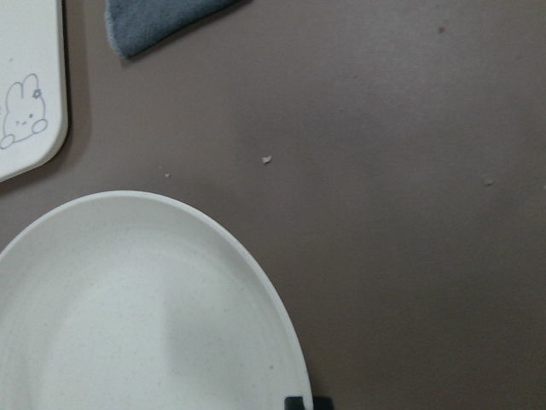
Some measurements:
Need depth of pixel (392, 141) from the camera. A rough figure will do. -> Seen from the camera, pixel (392, 141) lies at a depth of 0.23 metres.
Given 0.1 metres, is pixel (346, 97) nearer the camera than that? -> nope
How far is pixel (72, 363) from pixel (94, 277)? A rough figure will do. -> The straight-line distance between pixel (72, 363) and pixel (94, 277) is 0.05 metres.
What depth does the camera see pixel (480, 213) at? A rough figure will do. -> The range from the camera to pixel (480, 213) is 0.20 metres.
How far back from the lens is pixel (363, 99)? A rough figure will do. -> The distance from the camera to pixel (363, 99) is 0.24 metres.
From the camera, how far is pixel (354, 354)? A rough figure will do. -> From where the picture was taken, pixel (354, 354) is about 0.21 metres away.
